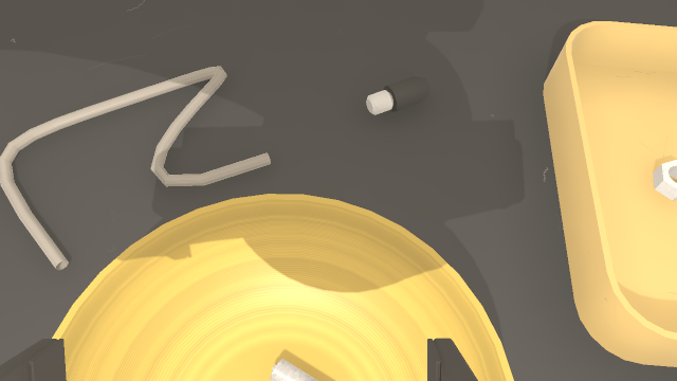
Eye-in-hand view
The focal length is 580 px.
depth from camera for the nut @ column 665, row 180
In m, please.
Estimated at 0.324 metres.
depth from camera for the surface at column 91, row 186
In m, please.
Estimated at 0.318 metres.
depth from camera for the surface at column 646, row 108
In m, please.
Estimated at 0.365 metres.
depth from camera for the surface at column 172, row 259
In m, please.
Estimated at 0.263 metres.
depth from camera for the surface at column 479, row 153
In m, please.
Estimated at 0.344 metres.
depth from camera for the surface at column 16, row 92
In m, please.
Estimated at 0.349 metres.
